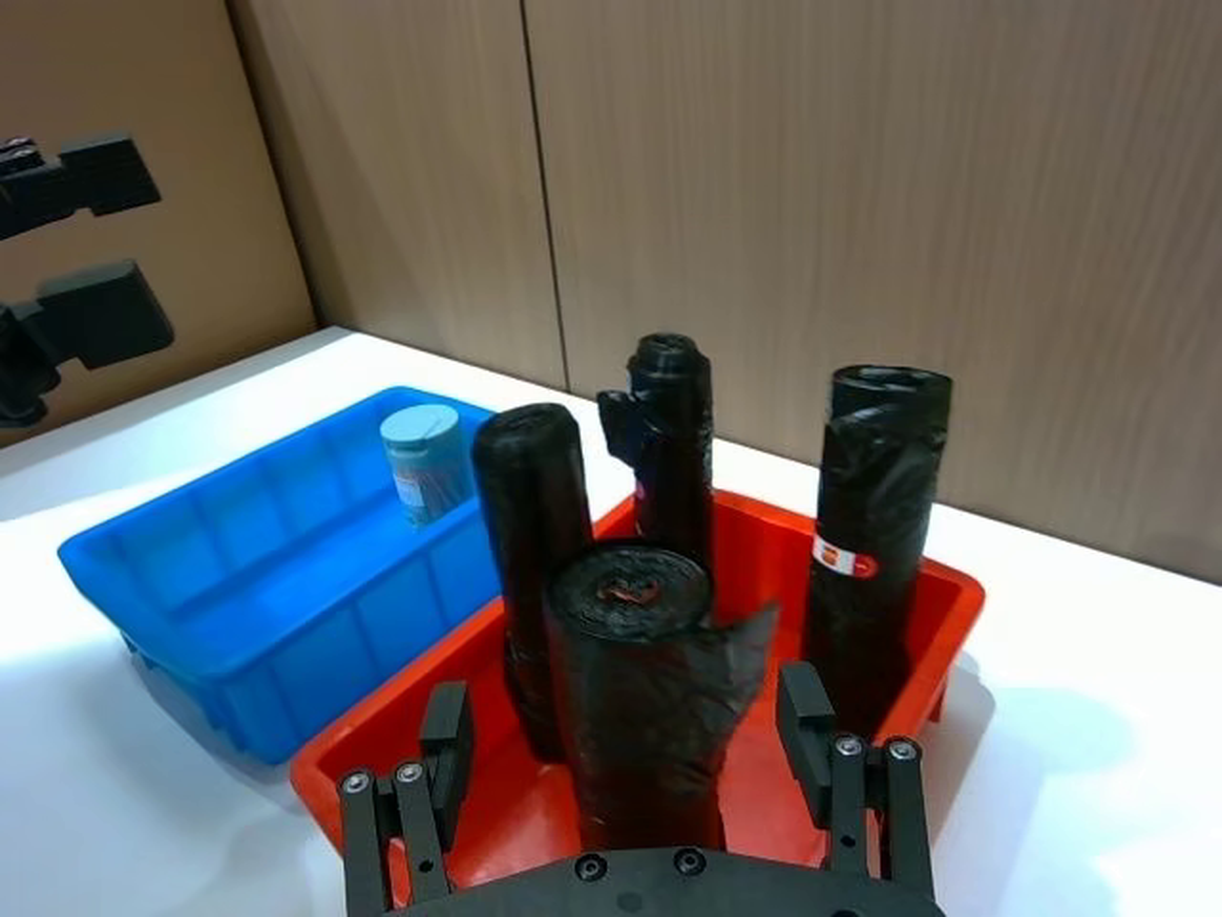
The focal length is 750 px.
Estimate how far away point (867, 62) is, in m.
0.41
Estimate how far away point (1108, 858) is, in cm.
29.0
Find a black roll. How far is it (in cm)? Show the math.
Position in the image: (655, 421)
Edge pixels: (608, 448), (711, 448)
Span in the image = 711 - 608 = 103 px
Actual span ~ 4.8 cm
Depth = focal length * actual span / span in the image = 750 * 4.8 / 103 = 35.0 cm
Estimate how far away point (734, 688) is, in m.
0.19
